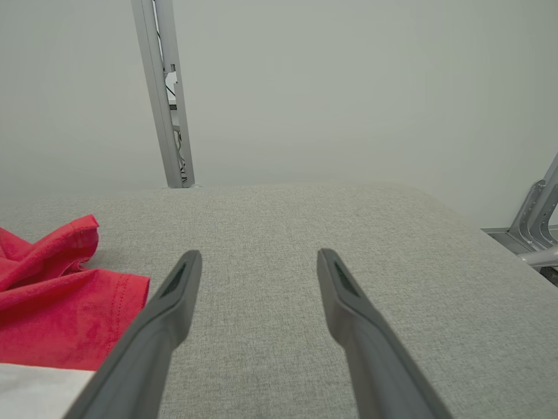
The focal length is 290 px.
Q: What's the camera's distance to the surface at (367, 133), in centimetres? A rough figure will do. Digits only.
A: 70
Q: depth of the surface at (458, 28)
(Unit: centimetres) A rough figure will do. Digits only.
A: 61
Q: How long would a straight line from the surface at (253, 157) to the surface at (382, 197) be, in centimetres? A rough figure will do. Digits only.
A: 37
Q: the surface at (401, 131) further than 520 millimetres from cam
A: yes
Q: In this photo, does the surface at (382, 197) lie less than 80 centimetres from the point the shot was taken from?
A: yes
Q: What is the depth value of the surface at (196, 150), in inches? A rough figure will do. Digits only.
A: 26
